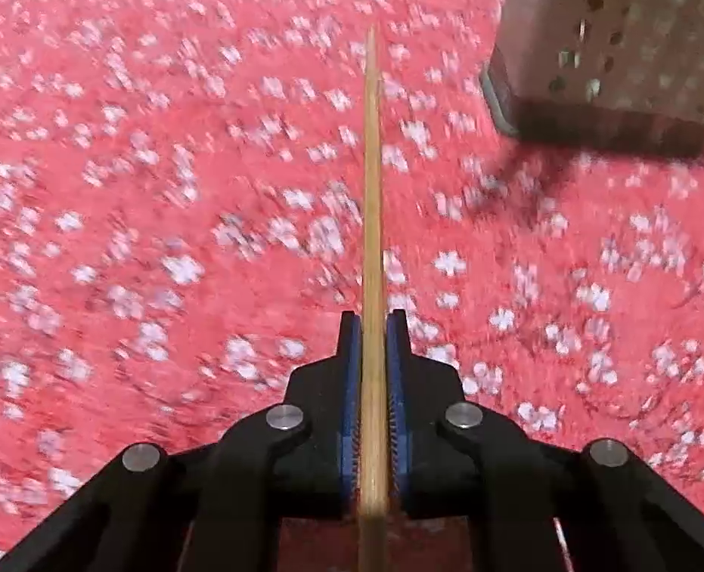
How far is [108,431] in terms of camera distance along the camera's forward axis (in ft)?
0.403

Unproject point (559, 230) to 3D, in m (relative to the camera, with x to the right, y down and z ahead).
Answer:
(0.081, -0.020, 0.170)

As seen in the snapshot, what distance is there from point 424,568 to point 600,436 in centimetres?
6.8

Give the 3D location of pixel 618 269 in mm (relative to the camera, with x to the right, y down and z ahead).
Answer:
(103, -3, 161)

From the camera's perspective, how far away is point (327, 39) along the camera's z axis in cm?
22.8

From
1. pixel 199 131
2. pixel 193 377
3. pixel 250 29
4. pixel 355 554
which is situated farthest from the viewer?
pixel 250 29

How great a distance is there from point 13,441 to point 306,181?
144mm

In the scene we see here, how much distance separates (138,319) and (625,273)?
0.177 m

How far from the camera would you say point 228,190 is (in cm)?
17.1

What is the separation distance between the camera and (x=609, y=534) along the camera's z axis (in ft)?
0.171

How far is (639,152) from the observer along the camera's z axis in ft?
0.652

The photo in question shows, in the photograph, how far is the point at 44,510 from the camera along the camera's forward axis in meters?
0.107

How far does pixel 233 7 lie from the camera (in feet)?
0.794

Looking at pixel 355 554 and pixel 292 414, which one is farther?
pixel 355 554

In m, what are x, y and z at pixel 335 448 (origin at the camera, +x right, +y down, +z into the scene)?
(-0.003, 0.027, 0.075)

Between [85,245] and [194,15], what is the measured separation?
170 mm

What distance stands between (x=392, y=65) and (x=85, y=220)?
6.47 inches

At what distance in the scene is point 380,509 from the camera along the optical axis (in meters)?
0.092

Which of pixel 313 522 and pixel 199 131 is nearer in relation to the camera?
pixel 313 522

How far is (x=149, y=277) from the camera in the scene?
150mm

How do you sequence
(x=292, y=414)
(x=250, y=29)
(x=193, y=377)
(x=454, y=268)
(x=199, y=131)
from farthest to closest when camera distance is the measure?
(x=250, y=29) → (x=199, y=131) → (x=454, y=268) → (x=193, y=377) → (x=292, y=414)

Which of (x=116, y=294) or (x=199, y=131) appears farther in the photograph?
(x=199, y=131)

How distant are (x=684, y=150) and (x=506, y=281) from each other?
0.151 metres
